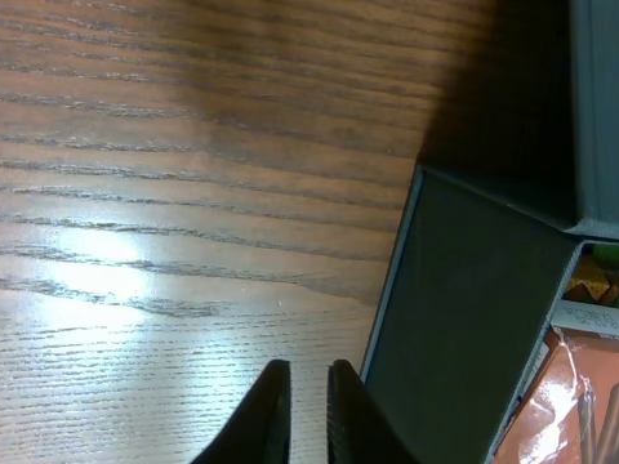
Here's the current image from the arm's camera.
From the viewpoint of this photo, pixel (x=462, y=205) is 149 millimeters away.
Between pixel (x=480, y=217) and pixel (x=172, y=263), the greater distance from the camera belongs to pixel (x=172, y=263).
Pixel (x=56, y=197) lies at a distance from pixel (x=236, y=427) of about 120 millimeters.
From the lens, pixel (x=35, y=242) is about 149 millimeters away.
